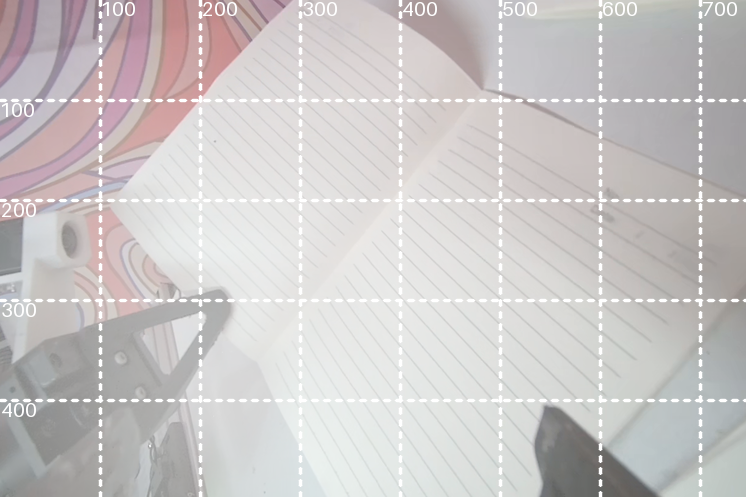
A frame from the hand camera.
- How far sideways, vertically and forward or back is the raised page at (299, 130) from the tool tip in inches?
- The three-part move needed to put the fingertips on the raised page at (299, 130) is 1 inch to the left, 0 inches up and 8 inches forward.
